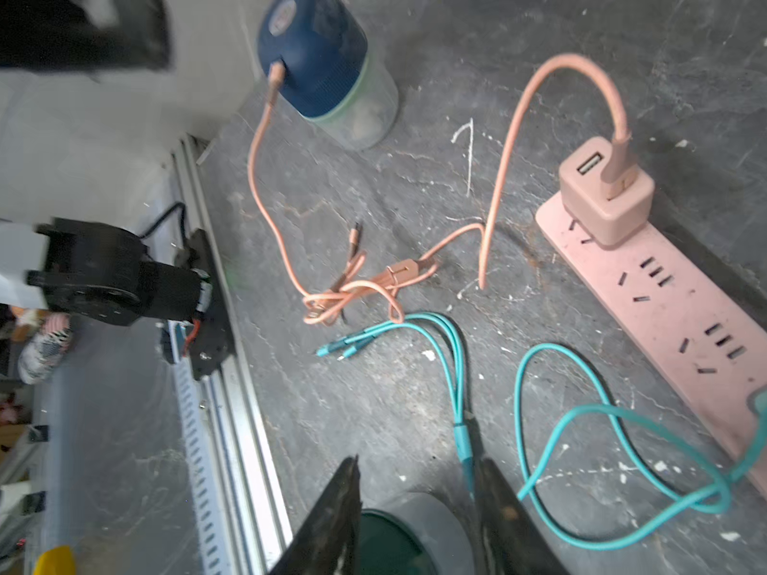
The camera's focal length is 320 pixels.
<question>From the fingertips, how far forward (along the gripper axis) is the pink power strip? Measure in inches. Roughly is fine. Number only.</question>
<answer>3</answer>
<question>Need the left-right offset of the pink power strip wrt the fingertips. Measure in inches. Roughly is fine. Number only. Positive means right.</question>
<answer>6</answer>
